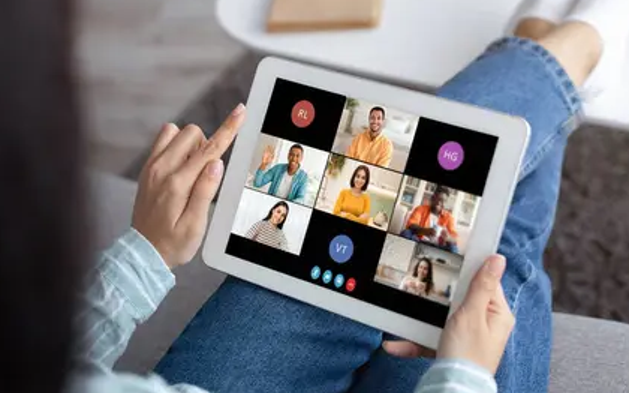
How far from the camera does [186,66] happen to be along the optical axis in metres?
1.95

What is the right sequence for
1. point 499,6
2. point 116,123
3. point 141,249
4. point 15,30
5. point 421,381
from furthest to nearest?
point 116,123, point 499,6, point 141,249, point 421,381, point 15,30

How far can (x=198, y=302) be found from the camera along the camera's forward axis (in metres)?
1.01

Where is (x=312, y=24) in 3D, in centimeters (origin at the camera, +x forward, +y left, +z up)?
(115, 0, 24)

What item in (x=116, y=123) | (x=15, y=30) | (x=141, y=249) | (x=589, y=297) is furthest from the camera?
(x=116, y=123)

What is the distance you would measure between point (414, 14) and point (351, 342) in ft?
1.71

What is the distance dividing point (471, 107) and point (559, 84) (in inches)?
9.8

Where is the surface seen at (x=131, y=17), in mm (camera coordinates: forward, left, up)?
(2102, 472, 461)

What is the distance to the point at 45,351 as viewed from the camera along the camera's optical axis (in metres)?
0.34

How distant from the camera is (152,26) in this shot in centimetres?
207

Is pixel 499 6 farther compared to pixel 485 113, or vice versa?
pixel 499 6

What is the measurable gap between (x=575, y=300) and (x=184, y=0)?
4.14 ft

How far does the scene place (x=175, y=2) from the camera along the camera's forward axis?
210 centimetres

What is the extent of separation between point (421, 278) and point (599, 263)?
0.73m

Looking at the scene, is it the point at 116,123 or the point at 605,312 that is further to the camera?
the point at 116,123

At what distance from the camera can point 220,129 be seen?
0.83m

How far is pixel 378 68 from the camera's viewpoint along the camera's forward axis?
108cm

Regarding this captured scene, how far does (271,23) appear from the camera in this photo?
1173mm

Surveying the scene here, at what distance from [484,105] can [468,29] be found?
25 cm

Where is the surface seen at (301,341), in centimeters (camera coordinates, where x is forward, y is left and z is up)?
(81, 1, -14)

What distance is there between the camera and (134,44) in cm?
204

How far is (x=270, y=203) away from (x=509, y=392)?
0.97 feet

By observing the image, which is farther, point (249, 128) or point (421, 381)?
point (249, 128)
